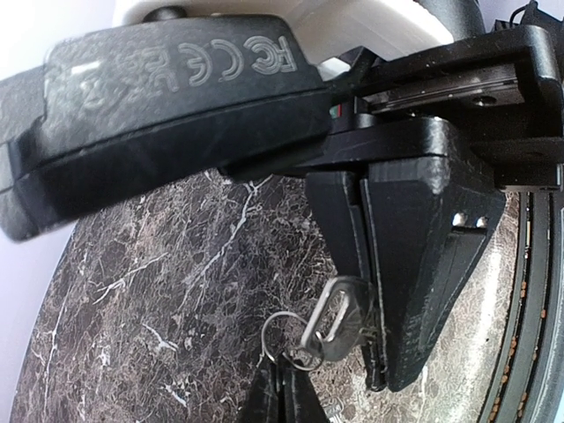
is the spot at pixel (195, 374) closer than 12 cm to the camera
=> No
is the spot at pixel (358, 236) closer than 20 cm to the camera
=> Yes
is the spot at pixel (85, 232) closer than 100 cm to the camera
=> Yes
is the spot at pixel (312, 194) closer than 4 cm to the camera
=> No
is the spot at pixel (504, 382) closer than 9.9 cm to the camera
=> No
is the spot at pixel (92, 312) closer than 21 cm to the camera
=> No
